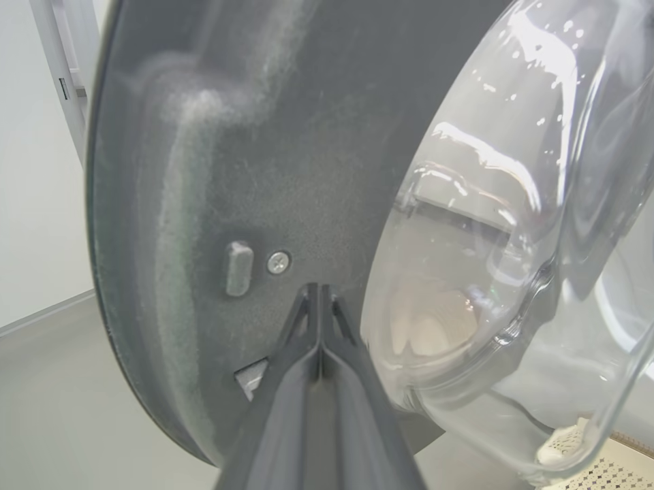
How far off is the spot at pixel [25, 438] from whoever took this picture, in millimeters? The depth is 448 mm.
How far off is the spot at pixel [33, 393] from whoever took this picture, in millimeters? The depth is 502 mm.
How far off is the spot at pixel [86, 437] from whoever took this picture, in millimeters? The depth is 463 mm.
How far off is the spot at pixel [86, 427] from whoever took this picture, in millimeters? The depth is 474 mm.
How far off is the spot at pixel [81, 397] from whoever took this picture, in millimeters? The depth is 507 mm.
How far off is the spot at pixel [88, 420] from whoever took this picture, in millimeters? The depth is 482 mm.
